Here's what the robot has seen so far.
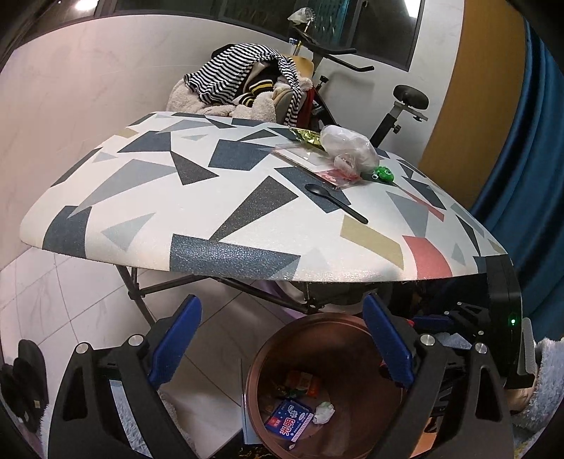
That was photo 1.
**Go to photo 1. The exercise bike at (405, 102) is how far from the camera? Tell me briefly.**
Estimated at 0.829 m.

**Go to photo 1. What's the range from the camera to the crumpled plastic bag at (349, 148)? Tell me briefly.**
0.337 m.

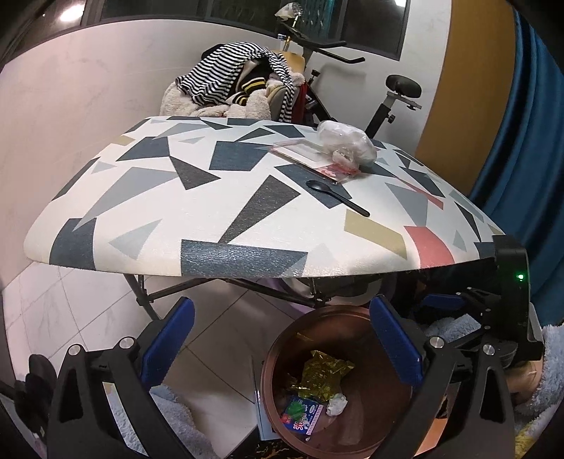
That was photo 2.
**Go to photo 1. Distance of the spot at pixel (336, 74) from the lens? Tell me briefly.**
Roughly 1.196 m.

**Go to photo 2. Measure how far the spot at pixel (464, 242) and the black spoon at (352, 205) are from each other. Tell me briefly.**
Somewhere around 0.226 m.

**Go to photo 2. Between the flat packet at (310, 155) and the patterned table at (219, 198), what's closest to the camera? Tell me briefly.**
Should be the patterned table.

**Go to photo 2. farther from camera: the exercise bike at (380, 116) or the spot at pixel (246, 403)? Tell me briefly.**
The exercise bike at (380, 116) sits farther back.

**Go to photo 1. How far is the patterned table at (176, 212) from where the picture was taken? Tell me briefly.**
Depth: 0.208 m.

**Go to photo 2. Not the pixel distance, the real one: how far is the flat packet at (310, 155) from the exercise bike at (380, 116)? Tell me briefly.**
They're about 0.890 m apart.

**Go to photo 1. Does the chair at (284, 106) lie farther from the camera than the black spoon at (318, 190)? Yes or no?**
yes

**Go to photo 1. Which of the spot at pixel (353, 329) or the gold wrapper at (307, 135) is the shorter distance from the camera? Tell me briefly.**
The spot at pixel (353, 329) sits closer.

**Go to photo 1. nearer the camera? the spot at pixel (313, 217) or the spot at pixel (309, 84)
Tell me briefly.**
That's the spot at pixel (313, 217).

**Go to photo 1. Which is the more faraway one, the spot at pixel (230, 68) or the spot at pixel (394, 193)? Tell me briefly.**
Probably the spot at pixel (230, 68).

